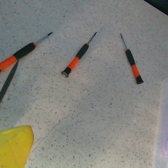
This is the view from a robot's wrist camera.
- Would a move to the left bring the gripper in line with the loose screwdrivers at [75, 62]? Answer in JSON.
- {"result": true}
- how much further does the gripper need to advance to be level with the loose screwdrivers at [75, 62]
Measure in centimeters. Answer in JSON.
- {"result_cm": 20.0}
